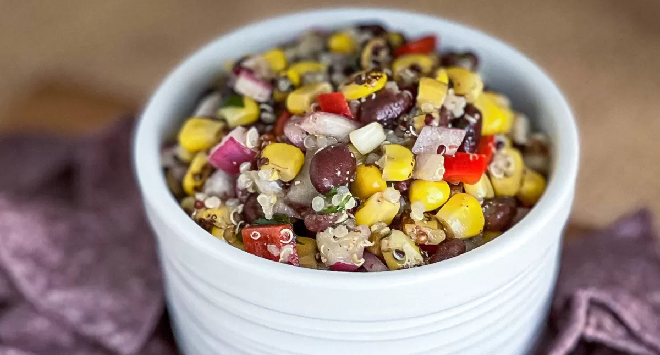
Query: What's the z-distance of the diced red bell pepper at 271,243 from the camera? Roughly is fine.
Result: ~0.21 m
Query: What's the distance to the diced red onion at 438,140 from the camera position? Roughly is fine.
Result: ~0.22 m
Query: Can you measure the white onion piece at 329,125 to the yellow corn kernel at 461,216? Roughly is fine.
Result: ~0.04 m
